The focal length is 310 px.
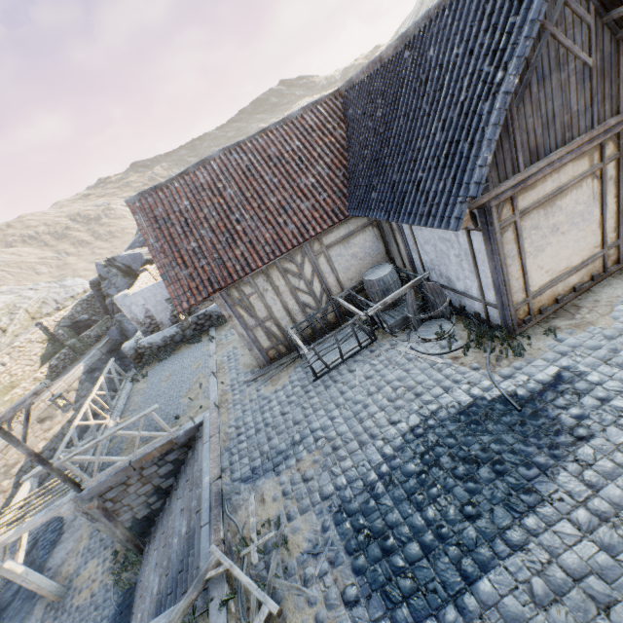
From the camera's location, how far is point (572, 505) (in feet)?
12.9

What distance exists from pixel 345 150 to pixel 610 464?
927 cm

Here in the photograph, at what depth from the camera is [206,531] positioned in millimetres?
5930

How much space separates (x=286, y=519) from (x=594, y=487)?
454 centimetres

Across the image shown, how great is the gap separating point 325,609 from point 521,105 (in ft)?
25.9

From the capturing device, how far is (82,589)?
33.2 ft

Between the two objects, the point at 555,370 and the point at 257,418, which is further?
the point at 257,418

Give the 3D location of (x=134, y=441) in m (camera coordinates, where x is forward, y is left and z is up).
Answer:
(9.72, 5.51, -4.05)

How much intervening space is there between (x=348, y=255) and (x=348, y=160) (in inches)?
111

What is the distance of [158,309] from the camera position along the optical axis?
14.6 meters

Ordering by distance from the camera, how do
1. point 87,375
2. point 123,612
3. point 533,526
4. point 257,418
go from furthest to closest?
point 87,375
point 123,612
point 257,418
point 533,526

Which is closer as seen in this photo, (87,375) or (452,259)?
(452,259)

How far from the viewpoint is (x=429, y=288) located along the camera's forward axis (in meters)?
7.66

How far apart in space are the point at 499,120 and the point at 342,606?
698cm

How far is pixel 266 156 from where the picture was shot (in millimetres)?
9766

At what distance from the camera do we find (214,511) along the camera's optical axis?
20.3 feet

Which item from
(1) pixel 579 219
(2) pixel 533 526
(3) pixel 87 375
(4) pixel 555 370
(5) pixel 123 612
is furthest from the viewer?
(3) pixel 87 375

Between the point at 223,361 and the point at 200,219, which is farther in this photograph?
the point at 223,361

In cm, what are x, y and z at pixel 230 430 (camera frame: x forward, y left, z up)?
(810, 211, -310)

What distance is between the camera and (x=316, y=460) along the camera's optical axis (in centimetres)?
618

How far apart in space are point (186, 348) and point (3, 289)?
96.5 ft

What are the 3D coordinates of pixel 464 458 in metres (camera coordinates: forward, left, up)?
(4.97, -2.45, -2.35)

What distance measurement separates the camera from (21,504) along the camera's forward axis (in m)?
10.0
